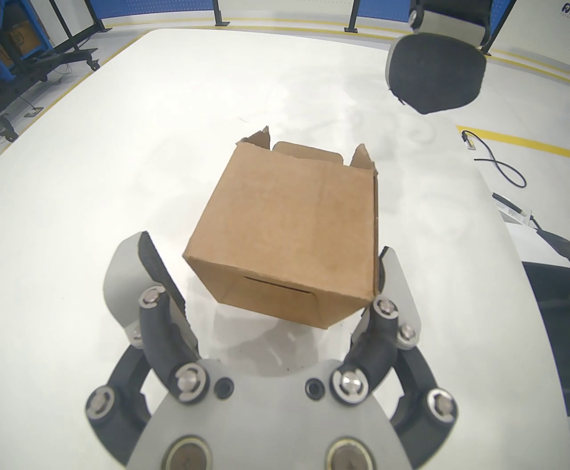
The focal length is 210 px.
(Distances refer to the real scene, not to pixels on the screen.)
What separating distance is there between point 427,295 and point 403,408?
12.9 centimetres

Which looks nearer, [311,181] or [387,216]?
[311,181]

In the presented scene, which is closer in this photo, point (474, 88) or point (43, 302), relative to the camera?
point (474, 88)

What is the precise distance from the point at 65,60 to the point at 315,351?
108.95 inches

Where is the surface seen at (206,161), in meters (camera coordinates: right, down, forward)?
(-0.072, -0.085, 0.232)

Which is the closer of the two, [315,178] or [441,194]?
[315,178]

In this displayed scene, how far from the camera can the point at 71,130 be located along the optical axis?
10.08 inches

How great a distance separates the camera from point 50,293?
6.04 inches

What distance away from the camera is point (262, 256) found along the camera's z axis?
87 millimetres

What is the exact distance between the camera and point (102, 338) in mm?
141

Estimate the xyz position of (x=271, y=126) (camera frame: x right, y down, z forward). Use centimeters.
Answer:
(-0.1, -14.3, 26.9)

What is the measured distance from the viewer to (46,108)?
1.420 metres

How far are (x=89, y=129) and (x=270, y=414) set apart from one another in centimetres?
36.3

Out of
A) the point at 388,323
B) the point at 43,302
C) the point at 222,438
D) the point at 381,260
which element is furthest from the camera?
the point at 43,302

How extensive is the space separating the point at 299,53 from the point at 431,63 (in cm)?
38.1

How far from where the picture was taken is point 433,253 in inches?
7.30

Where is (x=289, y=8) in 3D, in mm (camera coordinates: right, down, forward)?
(178, -2422, 2072)

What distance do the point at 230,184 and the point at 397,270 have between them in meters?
0.089

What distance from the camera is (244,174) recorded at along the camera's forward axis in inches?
4.17

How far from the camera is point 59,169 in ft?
0.724

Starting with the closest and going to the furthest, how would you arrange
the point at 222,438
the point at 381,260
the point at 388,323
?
the point at 222,438
the point at 388,323
the point at 381,260

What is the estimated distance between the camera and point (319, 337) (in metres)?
0.147

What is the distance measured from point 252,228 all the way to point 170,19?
350.8cm
